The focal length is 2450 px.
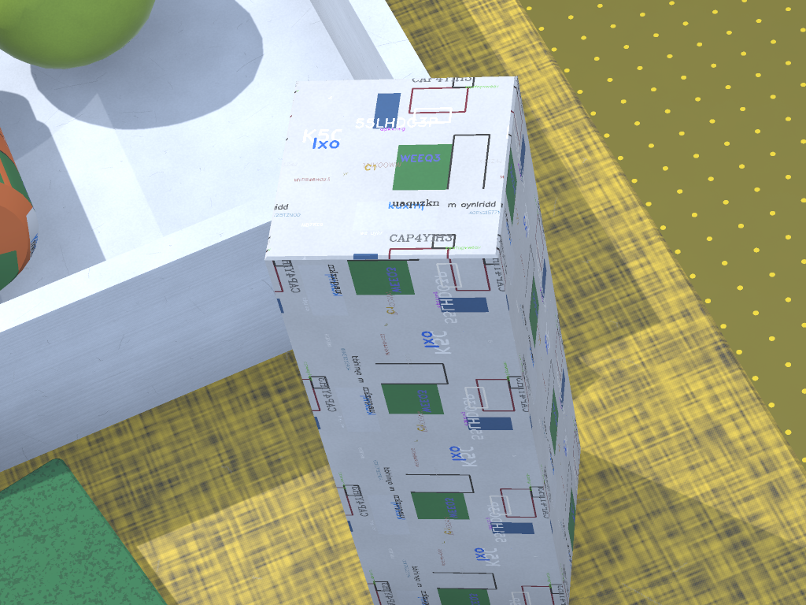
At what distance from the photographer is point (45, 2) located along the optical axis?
99.2cm

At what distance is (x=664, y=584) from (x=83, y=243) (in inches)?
11.25

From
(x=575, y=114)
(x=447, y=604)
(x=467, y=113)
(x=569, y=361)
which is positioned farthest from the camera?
(x=575, y=114)

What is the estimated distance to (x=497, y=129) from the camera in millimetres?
725

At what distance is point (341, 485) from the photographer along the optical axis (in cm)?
80.3

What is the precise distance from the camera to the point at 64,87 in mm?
1045

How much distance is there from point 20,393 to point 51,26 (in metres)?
0.18

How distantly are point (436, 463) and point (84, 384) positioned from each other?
0.598 feet

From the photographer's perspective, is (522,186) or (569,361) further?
(569,361)

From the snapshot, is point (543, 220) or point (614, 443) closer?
point (614, 443)

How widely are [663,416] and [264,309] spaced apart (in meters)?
0.15

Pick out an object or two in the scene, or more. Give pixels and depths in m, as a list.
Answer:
- box (430, 335): 0.730 m

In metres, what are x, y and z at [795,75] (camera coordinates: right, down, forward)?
(0.290, -0.168, 1.809)

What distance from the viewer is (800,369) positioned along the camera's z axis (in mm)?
1649

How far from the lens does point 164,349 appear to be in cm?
91.5

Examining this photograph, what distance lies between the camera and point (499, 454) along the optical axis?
77.8 cm

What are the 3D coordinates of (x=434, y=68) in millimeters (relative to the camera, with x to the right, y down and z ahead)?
(13, -98, 1022)

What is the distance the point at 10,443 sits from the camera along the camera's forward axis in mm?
921
